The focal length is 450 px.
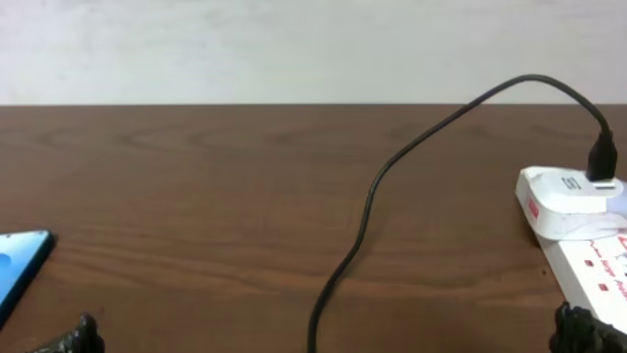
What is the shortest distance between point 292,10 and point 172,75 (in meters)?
0.190

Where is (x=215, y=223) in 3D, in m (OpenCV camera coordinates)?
(-0.087, 0.042, 0.399)

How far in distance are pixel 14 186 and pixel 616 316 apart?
54.8 centimetres

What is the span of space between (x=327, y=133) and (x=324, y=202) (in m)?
0.144

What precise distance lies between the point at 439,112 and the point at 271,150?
0.722ft

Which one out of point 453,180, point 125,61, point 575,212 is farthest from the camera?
point 125,61

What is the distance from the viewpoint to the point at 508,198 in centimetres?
40.5

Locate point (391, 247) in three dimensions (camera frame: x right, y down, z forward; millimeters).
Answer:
(62, 57, 356)

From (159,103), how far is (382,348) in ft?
1.637

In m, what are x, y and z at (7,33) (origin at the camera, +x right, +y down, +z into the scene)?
(-0.415, -0.193, 0.621)

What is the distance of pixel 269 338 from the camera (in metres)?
0.288

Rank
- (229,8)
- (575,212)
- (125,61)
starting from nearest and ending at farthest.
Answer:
(575,212), (229,8), (125,61)

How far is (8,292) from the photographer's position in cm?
32.4

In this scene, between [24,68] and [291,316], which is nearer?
[291,316]

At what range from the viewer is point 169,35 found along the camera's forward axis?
1.946 feet

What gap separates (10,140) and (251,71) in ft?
1.053

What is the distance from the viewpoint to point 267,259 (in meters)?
0.354

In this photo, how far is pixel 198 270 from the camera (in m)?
0.348

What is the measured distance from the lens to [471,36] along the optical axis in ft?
1.795

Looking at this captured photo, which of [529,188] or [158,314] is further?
[529,188]

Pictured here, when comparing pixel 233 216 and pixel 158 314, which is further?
pixel 233 216

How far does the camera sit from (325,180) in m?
0.450

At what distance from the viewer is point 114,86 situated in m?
0.640
